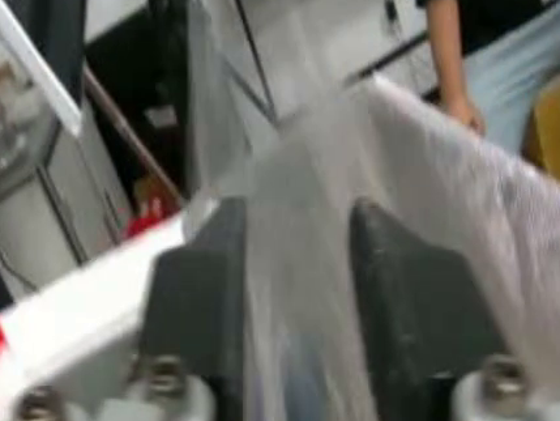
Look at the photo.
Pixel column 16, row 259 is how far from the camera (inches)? 63.2 inches.
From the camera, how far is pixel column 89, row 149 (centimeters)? 228.5 centimeters.
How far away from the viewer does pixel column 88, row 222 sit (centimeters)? 202.1 centimeters.
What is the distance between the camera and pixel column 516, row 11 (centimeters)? 154.2 centimeters.
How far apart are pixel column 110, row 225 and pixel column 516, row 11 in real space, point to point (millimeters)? 1441 millimeters.
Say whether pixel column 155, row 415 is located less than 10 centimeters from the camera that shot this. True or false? True.
